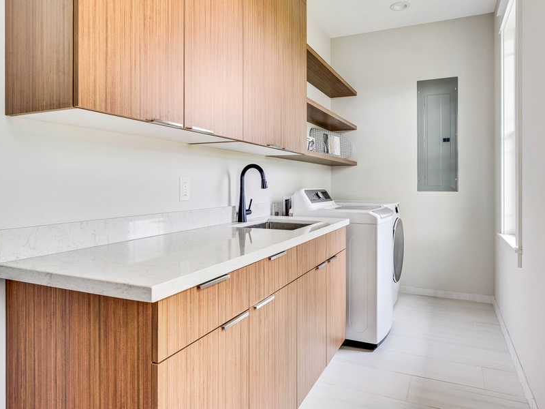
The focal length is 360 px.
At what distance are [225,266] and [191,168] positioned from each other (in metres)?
0.94

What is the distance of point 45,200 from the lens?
3.96 ft

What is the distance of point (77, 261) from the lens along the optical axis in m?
1.09

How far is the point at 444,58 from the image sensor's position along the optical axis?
11.8ft

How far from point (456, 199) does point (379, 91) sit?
136 cm

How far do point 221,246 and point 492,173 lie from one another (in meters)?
3.08

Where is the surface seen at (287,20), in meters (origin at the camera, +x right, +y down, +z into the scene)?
(0.09, -1.10, 2.19)

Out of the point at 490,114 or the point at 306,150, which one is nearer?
the point at 306,150

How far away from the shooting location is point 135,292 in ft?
2.76

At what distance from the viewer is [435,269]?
3.68 meters

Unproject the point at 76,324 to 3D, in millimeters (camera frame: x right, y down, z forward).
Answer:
(-520, 319, 975)

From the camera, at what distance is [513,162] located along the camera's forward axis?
2.81m

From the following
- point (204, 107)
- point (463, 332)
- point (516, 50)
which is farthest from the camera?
point (463, 332)

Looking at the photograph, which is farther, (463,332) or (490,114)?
(490,114)

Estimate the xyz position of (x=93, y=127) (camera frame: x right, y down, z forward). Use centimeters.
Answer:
(-65, -28, 132)

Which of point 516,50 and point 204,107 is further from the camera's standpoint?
point 516,50

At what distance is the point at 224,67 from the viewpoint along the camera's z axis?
5.16 ft

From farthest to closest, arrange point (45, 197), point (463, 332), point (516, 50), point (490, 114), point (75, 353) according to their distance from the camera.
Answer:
point (490, 114)
point (463, 332)
point (516, 50)
point (45, 197)
point (75, 353)

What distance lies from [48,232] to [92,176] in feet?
0.88

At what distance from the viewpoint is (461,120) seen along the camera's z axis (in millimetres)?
3530

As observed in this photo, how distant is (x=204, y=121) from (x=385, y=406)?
168cm

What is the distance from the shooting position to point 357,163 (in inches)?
155

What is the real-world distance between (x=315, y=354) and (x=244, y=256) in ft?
3.31
